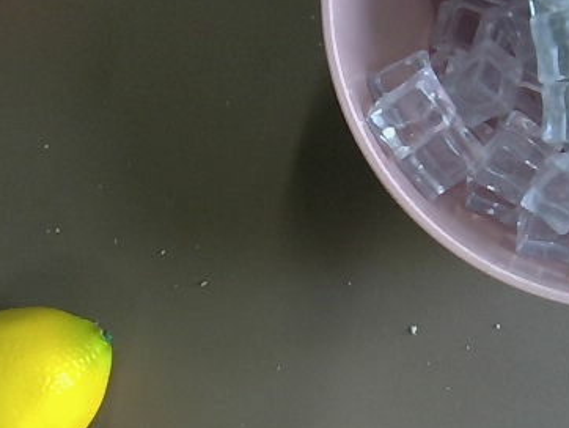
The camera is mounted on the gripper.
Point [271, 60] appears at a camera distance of 13.3in.
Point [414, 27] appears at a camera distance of 12.2in.
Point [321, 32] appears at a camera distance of 13.2in.
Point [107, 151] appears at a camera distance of 13.7in.
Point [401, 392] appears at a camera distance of 12.8in.
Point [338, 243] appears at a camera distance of 13.0in.
